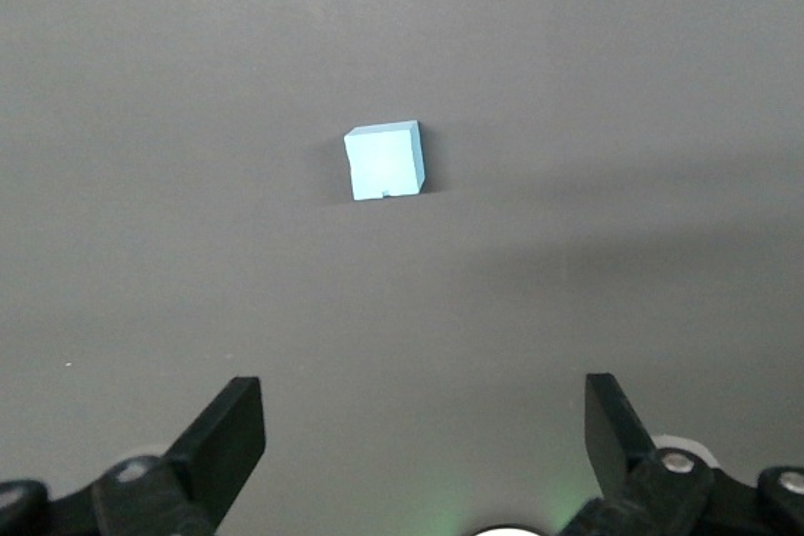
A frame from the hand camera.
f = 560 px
Q: I want to know how far the blue block is from the camera. Tell me briefly.
A: 19.4 inches or so.
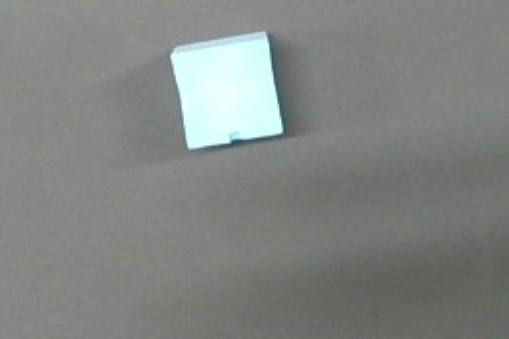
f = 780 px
Q: I want to know how far the blue block is from the camera. Tell me briefly.
A: 18.4 inches or so.
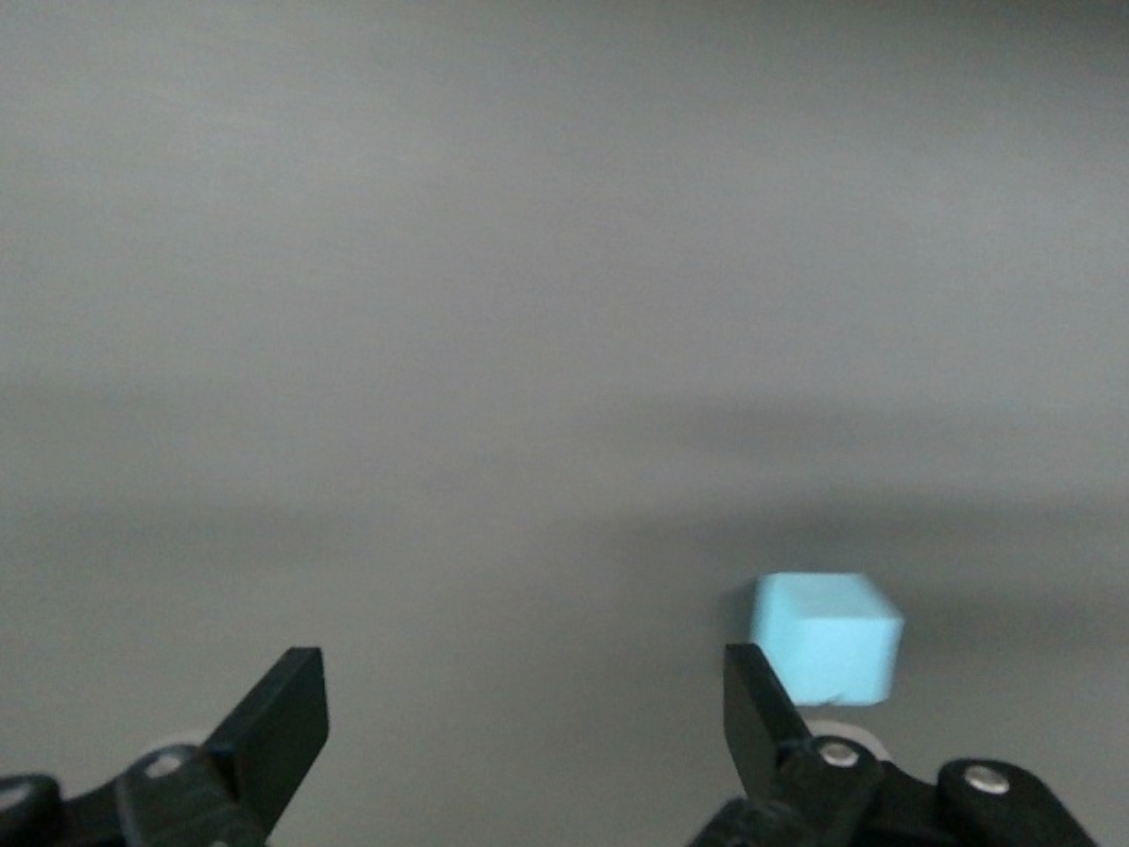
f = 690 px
Q: I want to know how far the blue block is from the camera. Tell me briefly.
A: 15.9 inches or so.
